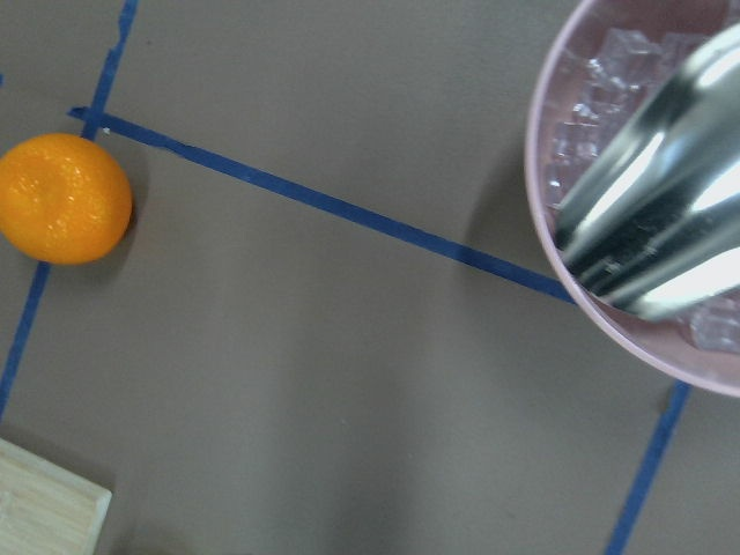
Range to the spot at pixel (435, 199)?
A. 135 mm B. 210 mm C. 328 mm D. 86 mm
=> C.
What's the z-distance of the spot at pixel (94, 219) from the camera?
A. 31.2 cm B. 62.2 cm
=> A.
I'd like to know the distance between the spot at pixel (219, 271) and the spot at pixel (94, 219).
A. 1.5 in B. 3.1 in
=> B.
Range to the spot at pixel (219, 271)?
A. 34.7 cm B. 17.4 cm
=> A.
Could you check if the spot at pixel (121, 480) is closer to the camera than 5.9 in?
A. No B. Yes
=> A.
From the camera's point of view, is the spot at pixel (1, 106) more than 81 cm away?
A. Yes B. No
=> B.
